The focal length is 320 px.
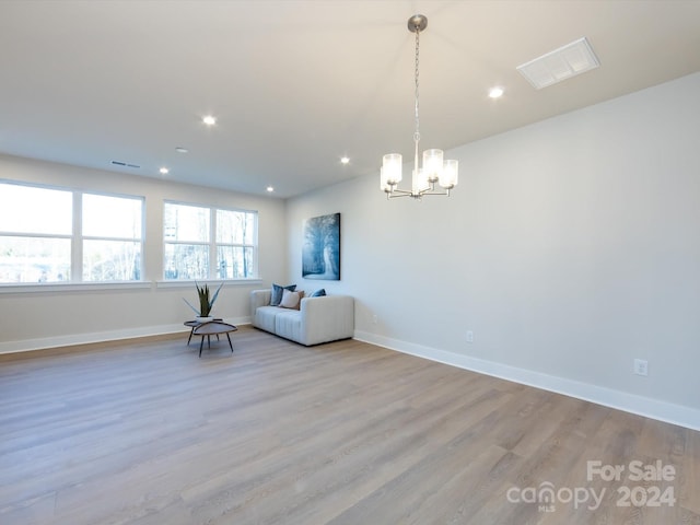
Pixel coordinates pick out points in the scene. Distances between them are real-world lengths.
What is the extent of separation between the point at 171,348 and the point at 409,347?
11.0ft

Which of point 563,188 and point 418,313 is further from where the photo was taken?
point 418,313

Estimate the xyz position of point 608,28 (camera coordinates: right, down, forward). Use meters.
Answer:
(1.56, -1.40, 1.91)

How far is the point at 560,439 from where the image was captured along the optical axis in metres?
2.20

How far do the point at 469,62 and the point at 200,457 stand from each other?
318 centimetres

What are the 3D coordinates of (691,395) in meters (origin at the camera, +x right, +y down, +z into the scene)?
(2.56, 1.00, 2.38)

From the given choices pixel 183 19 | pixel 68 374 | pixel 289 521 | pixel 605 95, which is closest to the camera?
pixel 289 521

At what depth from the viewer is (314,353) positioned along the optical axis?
14.0 ft

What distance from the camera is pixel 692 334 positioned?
239 cm

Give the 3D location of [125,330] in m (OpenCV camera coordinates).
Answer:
(-3.56, 1.08, 5.02)

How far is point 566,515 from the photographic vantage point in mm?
1544

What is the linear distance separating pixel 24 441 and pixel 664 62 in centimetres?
513

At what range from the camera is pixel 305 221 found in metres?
6.21

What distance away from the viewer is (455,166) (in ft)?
7.04

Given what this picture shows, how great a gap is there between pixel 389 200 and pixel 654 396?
3.43 meters

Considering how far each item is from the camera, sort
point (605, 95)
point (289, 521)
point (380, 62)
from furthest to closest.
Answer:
point (605, 95) → point (380, 62) → point (289, 521)

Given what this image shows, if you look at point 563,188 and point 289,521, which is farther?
point 563,188

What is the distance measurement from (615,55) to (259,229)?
18.9ft

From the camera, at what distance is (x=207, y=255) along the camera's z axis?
19.5ft

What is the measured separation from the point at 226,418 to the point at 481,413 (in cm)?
203

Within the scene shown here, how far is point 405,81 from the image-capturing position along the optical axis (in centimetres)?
247

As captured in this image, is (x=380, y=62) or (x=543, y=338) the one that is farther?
(x=543, y=338)

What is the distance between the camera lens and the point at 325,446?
2094 mm
